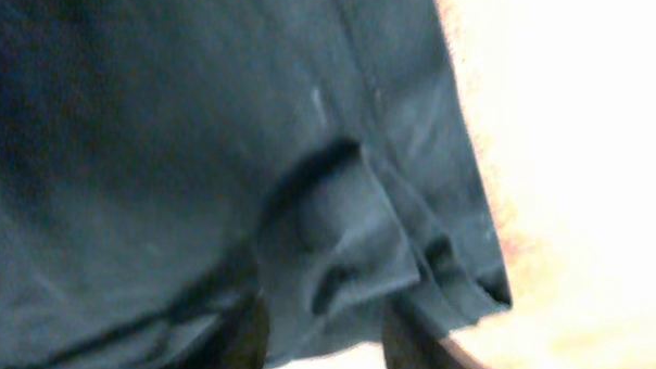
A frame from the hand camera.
Do you think the shirt located at (x=176, y=149) or the point at (x=156, y=301) is closer to the camera? Tell me briefly. Answer: Closer: the shirt located at (x=176, y=149)
Report the depth value at the point at (x=571, y=290). Tell me briefly. Answer: Maybe 13.5 cm.
What depth would a depth sensor at the camera report for the point at (x=255, y=59)? Tell me briefly. Answer: Looks like 10.5 cm.
I want to know how far the point at (x=605, y=176) is from the camera. Tell me briefly. Answer: Maybe 11.0 cm.
Tell me how far it is between the point at (x=605, y=176) and the shirt located at (x=176, y=149). Tell me briefly. Answer: It comes to 14.2 cm.
